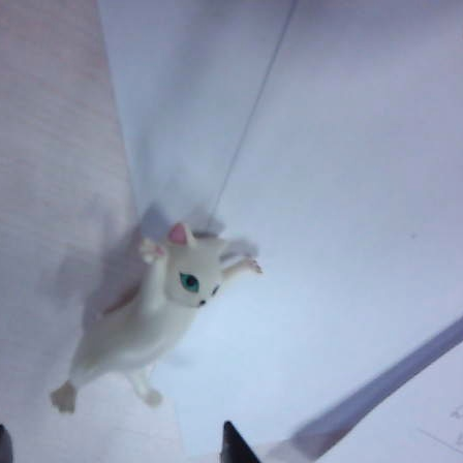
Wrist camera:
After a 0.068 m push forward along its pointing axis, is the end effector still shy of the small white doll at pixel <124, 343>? no
